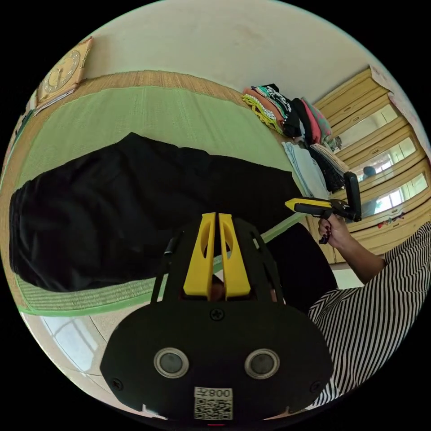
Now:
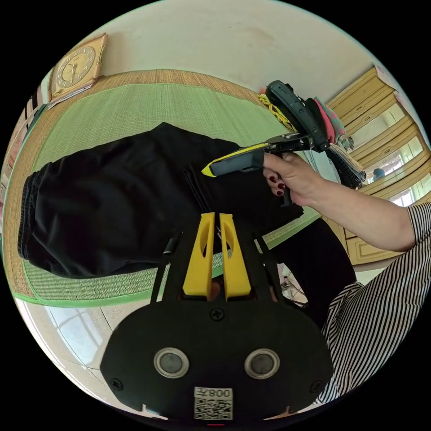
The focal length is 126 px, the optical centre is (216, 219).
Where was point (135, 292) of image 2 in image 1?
[105, 304]
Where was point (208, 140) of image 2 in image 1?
[175, 149]
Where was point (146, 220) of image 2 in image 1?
[108, 238]
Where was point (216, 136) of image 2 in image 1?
[185, 144]
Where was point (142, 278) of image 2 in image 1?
[109, 292]
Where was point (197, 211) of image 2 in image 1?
[157, 227]
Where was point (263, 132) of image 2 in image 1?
[242, 135]
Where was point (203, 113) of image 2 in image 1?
[177, 118]
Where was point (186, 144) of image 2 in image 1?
[151, 155]
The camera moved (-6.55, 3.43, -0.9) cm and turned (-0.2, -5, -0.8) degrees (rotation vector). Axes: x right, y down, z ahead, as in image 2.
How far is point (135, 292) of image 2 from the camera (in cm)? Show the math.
Match in image 1: (105, 304)
Lens distortion: too large to triangulate
Depth: about 19.8 cm
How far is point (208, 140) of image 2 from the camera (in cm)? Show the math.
Match in image 1: (175, 149)
Lens distortion: too large to triangulate
Depth: about 35.4 cm
